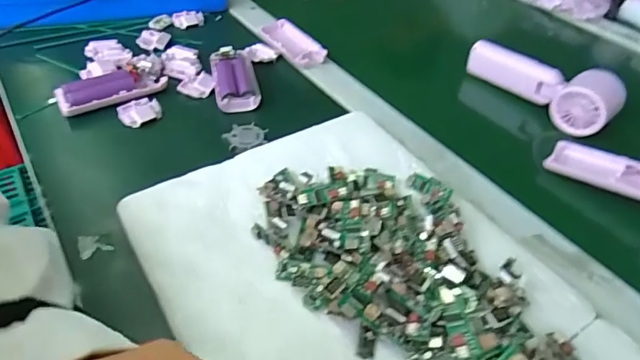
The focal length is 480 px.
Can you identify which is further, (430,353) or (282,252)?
(282,252)

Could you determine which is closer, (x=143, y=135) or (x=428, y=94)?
(x=143, y=135)

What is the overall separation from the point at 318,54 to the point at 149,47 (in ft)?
0.67

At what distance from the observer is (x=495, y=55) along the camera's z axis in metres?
0.55

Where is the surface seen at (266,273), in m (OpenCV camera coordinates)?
(-0.038, 0.065, 0.345)

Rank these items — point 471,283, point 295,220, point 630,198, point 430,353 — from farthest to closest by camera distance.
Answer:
point 630,198 → point 295,220 → point 471,283 → point 430,353

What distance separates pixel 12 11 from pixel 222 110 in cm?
31.3

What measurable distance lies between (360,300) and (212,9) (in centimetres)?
48.9

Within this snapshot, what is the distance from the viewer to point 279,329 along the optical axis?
318 millimetres

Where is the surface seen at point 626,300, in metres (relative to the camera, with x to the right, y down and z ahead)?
(0.221, 0.086, 0.355)

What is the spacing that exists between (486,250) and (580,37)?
0.58m

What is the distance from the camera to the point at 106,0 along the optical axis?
0.59 m

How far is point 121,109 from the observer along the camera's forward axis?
0.47 m

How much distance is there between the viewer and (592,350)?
32.2cm

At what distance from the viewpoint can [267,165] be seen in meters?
0.42

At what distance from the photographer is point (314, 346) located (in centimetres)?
30.8

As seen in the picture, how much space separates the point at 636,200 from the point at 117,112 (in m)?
0.49

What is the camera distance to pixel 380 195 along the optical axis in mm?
389

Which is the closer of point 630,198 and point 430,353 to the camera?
point 430,353

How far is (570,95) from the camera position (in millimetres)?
488

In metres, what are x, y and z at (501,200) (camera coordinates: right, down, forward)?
(0.159, 0.017, 0.424)

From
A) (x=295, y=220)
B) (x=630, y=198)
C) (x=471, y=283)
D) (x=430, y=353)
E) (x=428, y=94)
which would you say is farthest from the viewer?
(x=428, y=94)

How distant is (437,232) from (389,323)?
8.9 cm
